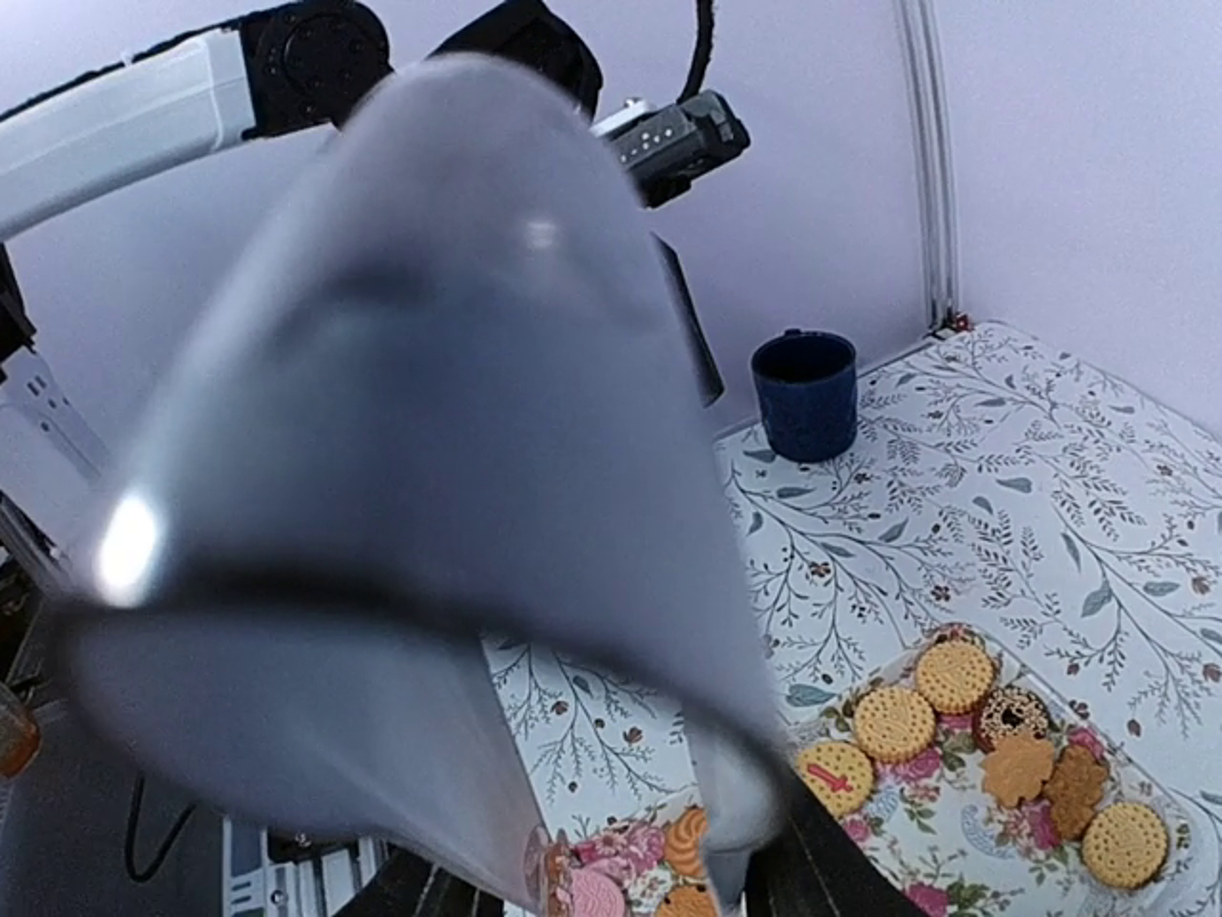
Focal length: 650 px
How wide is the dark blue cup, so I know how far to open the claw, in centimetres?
8 centimeters.
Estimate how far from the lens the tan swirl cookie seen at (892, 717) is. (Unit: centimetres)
32 centimeters.
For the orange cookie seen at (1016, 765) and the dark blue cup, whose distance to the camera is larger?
The dark blue cup.
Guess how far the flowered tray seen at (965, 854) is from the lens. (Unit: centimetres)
25 centimeters.
